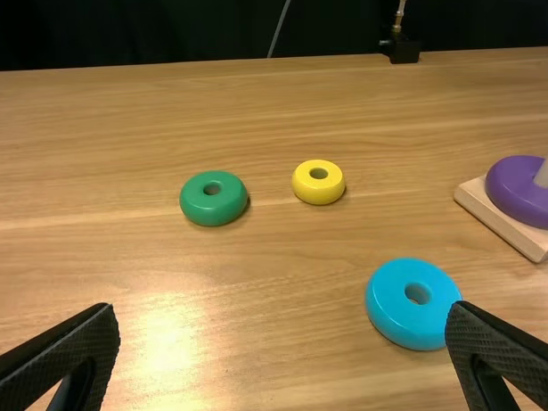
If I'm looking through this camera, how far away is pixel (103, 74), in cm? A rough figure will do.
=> 53 centimeters
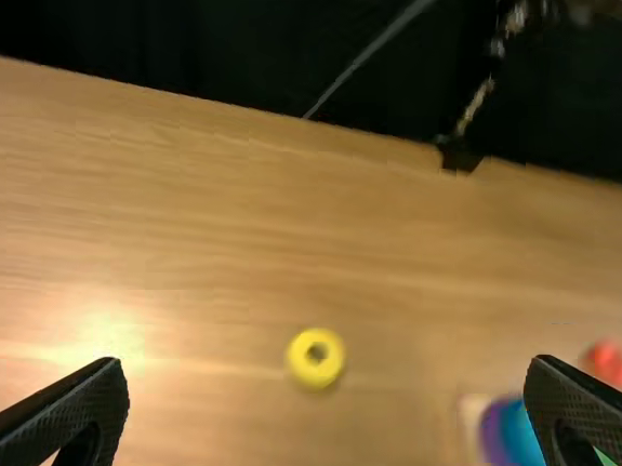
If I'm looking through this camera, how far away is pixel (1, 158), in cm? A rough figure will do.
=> 42 centimeters
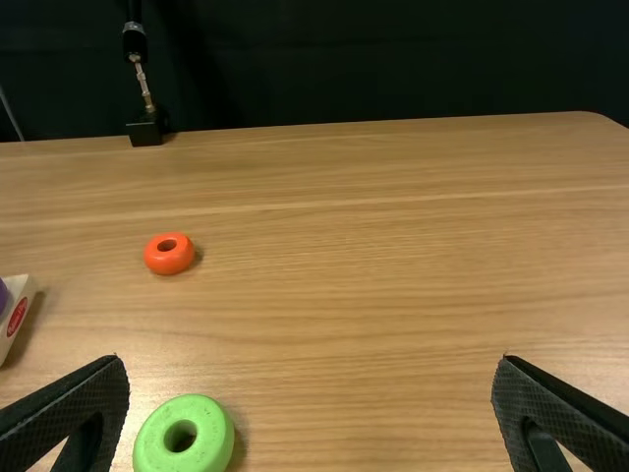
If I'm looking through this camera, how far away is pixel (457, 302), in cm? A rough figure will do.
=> 30 centimeters
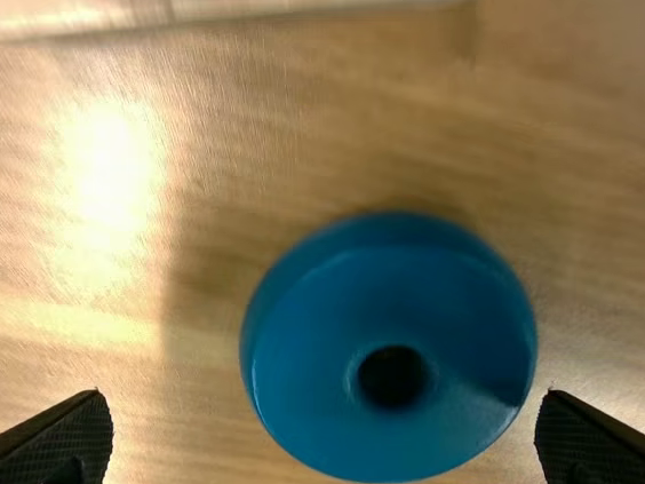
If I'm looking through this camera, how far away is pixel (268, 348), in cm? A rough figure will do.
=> 9 centimeters
